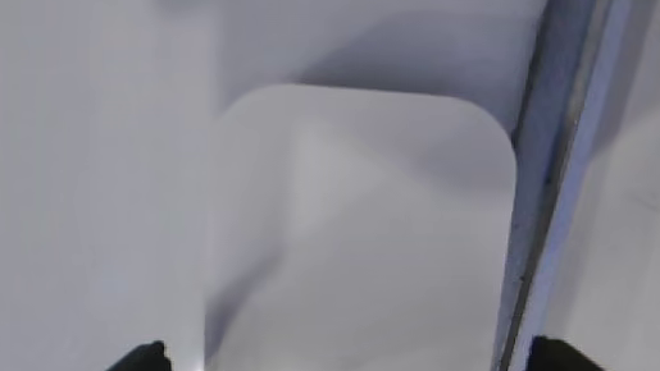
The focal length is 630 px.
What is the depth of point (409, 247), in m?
0.134
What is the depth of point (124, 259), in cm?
16.8
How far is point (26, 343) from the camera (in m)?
0.177
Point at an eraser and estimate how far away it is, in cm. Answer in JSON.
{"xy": [355, 351], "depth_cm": 14.1}
